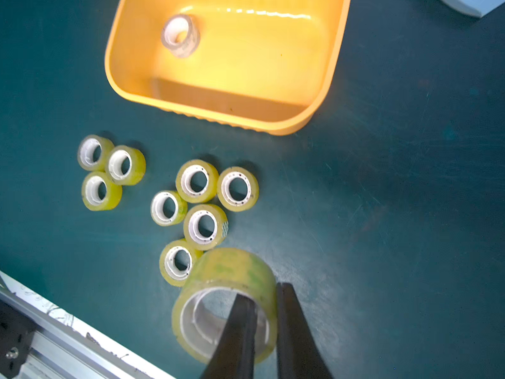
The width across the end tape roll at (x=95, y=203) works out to 2 inches.
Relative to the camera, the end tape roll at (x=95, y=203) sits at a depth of 11 inches.
